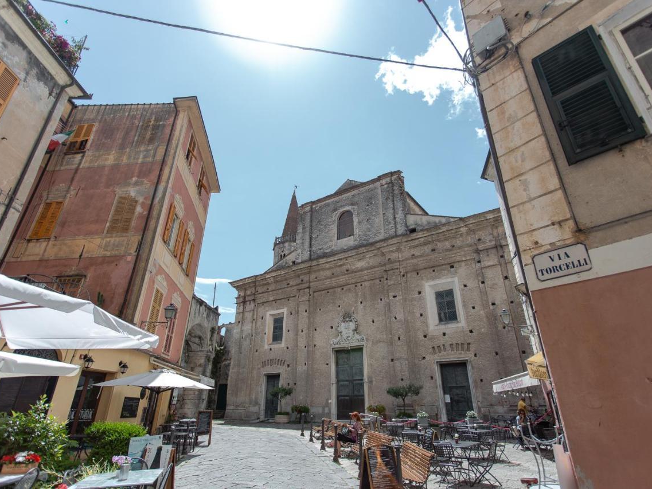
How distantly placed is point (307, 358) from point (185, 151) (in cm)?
1129

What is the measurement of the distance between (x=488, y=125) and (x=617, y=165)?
60.6 inches

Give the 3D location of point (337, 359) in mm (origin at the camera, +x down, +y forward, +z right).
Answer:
(5665, 17052, 581)

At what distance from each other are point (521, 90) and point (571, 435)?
358cm

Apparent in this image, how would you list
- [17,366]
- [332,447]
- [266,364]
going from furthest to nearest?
[266,364] > [332,447] > [17,366]

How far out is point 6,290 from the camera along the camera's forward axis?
2.80m

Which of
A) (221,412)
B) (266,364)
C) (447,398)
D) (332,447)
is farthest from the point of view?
(221,412)

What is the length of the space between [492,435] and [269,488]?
24.5 feet

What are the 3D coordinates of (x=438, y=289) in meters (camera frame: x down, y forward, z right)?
(2.05, 15.53, 5.10)

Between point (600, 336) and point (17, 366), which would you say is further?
point (17, 366)

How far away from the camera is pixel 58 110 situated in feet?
24.9

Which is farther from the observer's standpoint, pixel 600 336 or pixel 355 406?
pixel 355 406

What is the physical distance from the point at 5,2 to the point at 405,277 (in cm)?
1517

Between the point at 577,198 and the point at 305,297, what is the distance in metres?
16.8

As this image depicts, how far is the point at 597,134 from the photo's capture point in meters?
3.32

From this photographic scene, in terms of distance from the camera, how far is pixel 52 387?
6925mm

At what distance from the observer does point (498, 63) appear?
437 centimetres

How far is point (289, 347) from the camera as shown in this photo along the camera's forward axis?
733 inches

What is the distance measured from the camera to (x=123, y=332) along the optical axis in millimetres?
3782

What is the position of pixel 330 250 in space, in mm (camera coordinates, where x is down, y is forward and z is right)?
(347, 20436, 289)

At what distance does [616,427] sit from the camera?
101 inches

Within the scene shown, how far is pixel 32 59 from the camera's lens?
705 centimetres

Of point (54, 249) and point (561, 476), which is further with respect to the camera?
point (54, 249)
